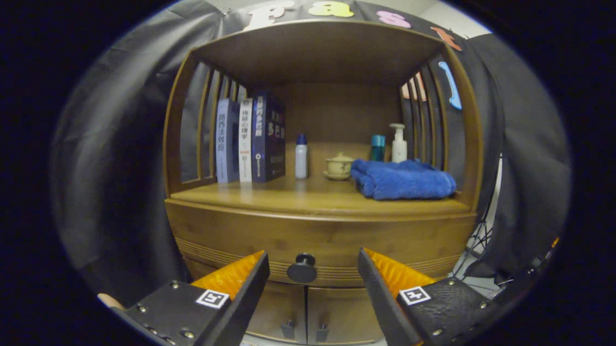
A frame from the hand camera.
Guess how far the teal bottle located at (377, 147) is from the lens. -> Looks like 46.8 centimeters.
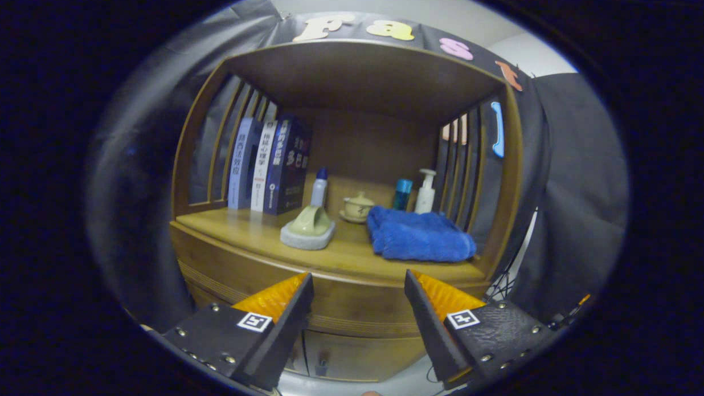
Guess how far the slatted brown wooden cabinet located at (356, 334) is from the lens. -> Looks like 19.8 centimeters.
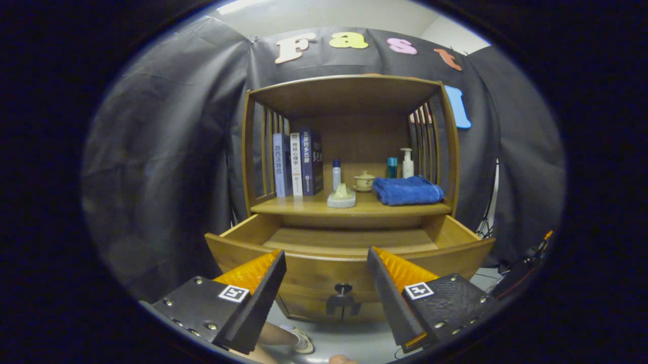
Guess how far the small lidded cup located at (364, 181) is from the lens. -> Looks like 59.6 centimeters.
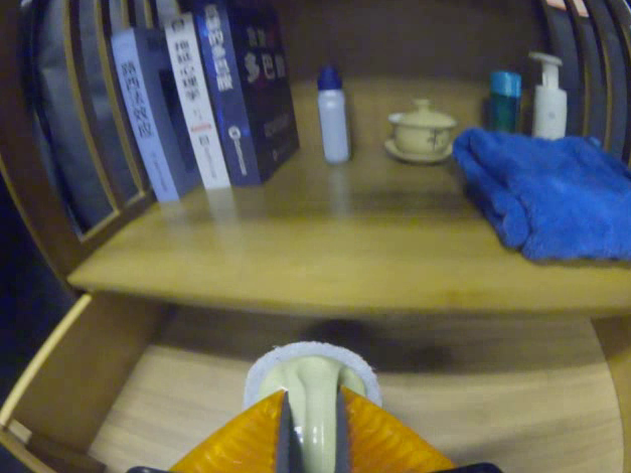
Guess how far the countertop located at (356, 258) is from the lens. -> Looks like 22.4 centimeters.
